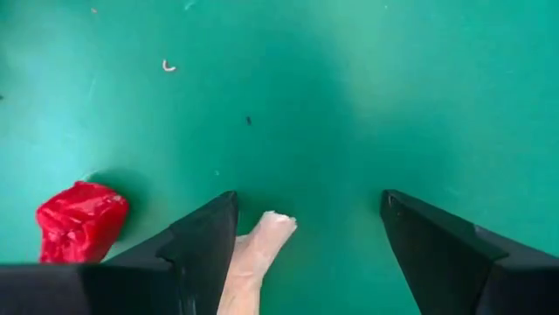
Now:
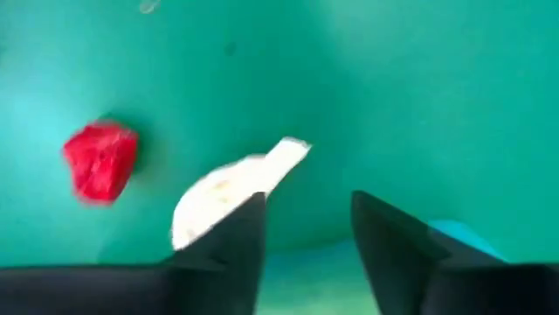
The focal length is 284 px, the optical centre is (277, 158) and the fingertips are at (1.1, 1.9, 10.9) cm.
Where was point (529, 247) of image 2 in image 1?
out of view
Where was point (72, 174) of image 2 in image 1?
[43, 240]
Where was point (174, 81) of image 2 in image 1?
[181, 145]
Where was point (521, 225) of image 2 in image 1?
out of view
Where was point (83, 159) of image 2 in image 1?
[58, 223]
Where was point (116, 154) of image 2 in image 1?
[98, 220]
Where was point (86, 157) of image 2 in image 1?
[63, 221]
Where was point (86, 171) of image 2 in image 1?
[60, 236]
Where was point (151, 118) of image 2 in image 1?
[148, 180]
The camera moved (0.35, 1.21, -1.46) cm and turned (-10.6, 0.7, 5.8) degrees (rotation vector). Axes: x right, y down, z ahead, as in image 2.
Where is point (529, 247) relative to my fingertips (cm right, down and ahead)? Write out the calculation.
Match in image 1: out of view, so can't triangulate
Depth by eye ≈ 16.2 cm
Right of the camera ≈ 14.6 cm
Down from the camera ≈ 5.1 cm
From the fingertips = (right, down, depth) - fingertips = (14.6, 5.1, 16.2) - (1.1, 1.9, 10.9) = (13.5, 3.2, 5.3) cm
Between the fingers? no
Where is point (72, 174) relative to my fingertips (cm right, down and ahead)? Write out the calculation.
Match in image 1: (43, 240)
Lens distortion: small
Corrected for the turn = (43, 240) rotated by (10.6, -0.7, -5.8) degrees = (54, 208)
Disparity in y = 208 - 174 = 34 px
Pixels from centre = 208 - 158 = 50 px
Depth = (focal length × move down - pixels from centre × move ahead) / disparity = (284 × 1.21 - 50 × (-1.46)) / 34 = (343.64 - (-73)) / 34 = 416.64 / 34 = 12.3 cm
Right of the camera = (x - centre x) × depth / focal length = (72 - 277) × 12.3 / 284 = -8.9 cm
Down from the camera = (y - centre y) × depth / focal length = (174 - 158) × 12.3 / 284 = 0.7 cm
From the fingertips = (right, down, depth) - fingertips = (-8.9, 0.7, 12.3) - (1.1, 1.9, 10.9) = (-10.0, -1.2, 1.4) cm
Between the fingers? no
